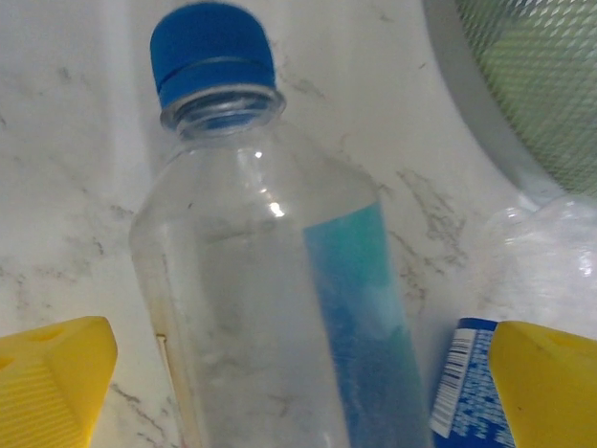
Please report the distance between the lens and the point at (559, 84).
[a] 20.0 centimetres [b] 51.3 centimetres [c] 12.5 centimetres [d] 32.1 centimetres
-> c
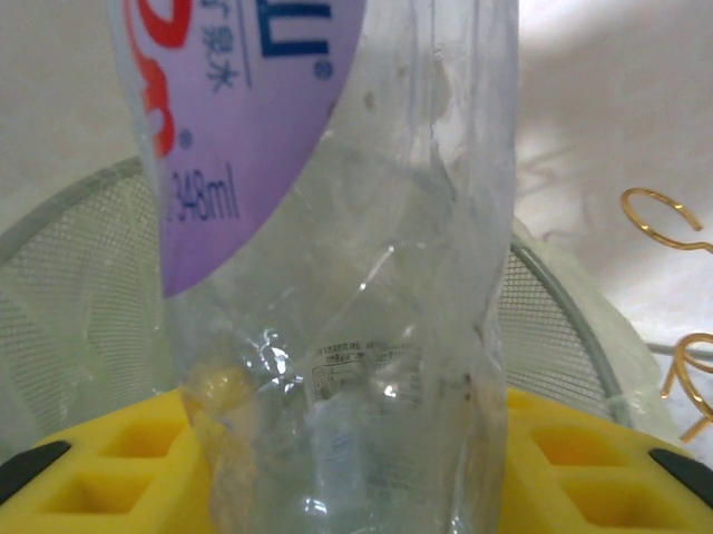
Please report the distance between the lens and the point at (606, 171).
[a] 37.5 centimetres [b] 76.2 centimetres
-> a
